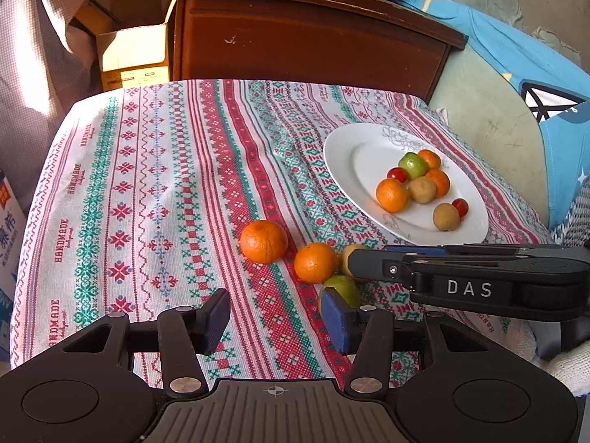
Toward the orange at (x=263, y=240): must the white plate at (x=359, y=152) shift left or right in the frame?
Left.
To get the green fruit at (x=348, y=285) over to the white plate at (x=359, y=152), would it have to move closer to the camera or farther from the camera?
Farther.
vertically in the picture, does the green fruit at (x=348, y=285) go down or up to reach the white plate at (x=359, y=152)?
Up.
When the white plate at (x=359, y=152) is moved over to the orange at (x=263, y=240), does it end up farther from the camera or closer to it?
Closer.
